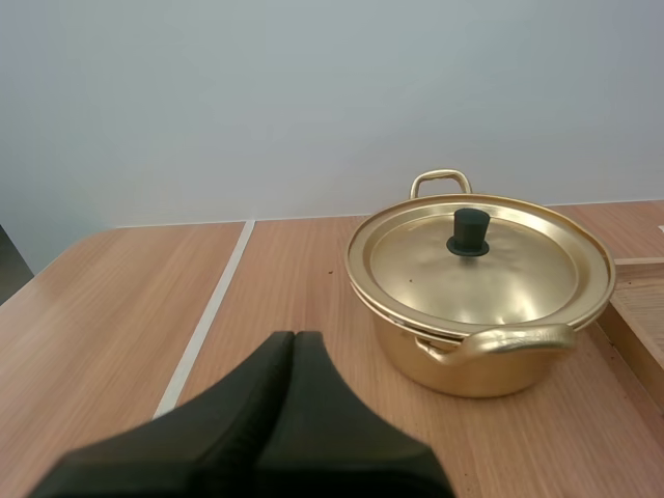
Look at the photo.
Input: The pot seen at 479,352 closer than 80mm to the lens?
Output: no
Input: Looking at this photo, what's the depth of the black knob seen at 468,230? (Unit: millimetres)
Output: about 255mm
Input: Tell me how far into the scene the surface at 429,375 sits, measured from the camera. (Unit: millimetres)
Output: about 249mm
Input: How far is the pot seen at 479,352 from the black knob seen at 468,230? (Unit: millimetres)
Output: about 95mm
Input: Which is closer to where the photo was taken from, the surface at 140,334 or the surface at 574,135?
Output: the surface at 140,334
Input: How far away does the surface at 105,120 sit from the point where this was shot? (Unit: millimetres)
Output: about 442mm
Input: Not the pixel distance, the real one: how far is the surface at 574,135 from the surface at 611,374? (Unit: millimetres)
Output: about 270mm
